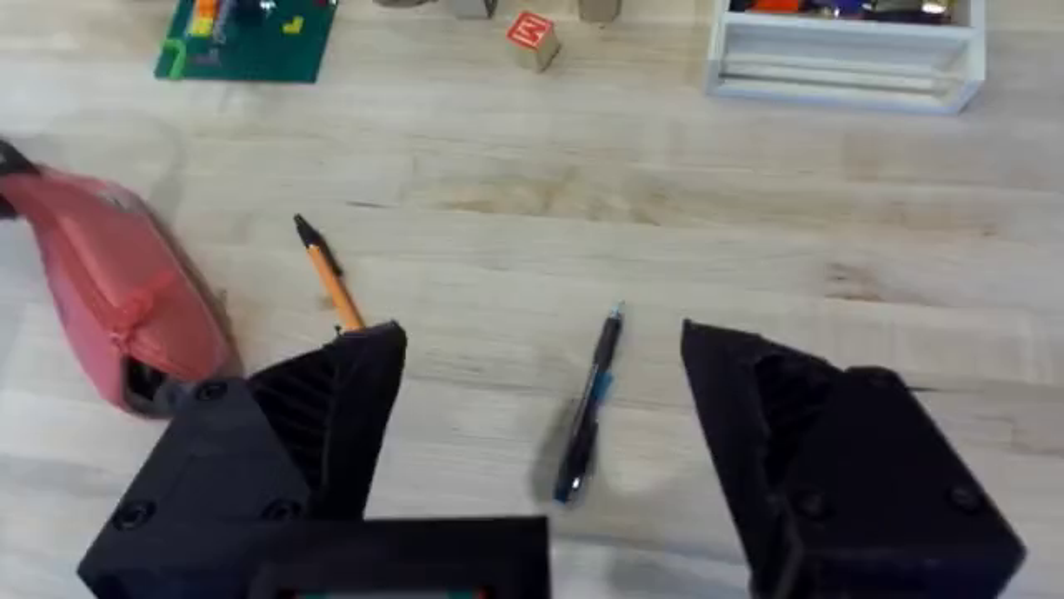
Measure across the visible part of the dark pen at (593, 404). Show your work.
Real size ≈ 14.0 cm
Endpoints: (564, 503), (623, 306)
Size in pixels = √((623 - 564)² + (503 - 306)²) = 206 px
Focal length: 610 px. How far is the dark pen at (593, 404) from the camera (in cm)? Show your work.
Depth = focal length · real size / size in pixels = 610 · 14.0 / 206 = 41.5 cm
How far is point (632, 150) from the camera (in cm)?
47.2
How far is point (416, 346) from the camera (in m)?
0.448
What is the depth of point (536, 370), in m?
0.430
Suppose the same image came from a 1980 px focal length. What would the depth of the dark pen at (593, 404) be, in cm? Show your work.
Depth = focal length · real size / size in pixels = 1980 · 14.0 / 206 = 134.6 cm
